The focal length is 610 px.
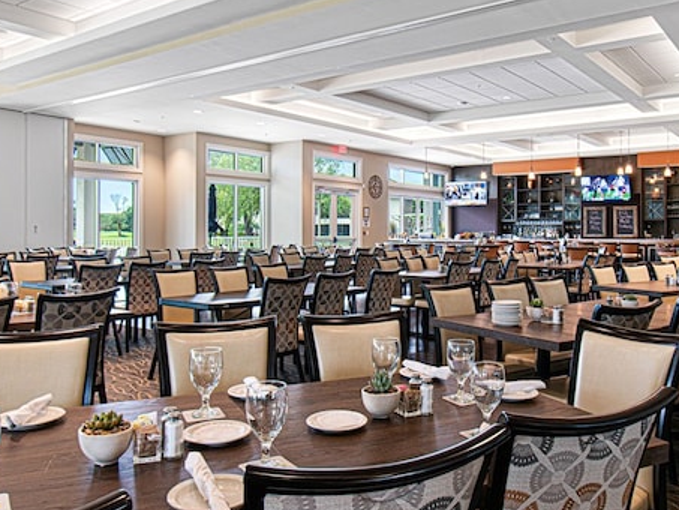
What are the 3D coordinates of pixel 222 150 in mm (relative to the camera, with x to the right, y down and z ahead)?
(-2613, -2352, 13898)

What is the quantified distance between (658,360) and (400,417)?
2.99 feet

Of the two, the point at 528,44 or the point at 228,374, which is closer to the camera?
the point at 228,374

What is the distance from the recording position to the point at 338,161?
1537 cm

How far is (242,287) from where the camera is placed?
5813mm

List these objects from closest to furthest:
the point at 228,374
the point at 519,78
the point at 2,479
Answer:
the point at 2,479, the point at 228,374, the point at 519,78

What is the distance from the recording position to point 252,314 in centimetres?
534

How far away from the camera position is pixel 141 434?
155 cm

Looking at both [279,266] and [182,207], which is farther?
[182,207]

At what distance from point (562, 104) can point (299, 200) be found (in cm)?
649

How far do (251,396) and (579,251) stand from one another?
1248cm

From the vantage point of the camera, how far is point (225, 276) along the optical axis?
573 centimetres

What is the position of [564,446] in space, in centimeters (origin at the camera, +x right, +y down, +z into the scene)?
(45, 38, 120)

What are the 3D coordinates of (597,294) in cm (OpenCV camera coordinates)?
(284, 44, 652)

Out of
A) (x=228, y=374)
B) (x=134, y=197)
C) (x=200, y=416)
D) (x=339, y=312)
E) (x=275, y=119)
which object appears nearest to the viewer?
(x=200, y=416)

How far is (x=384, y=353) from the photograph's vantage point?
1.88 metres

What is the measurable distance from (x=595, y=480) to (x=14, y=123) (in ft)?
36.1

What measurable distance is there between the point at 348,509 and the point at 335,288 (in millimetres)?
4379

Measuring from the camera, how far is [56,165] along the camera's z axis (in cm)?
1078

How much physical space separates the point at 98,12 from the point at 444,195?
13536 millimetres

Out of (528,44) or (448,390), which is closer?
(448,390)

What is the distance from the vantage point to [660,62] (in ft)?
26.0

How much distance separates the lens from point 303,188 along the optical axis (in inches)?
559
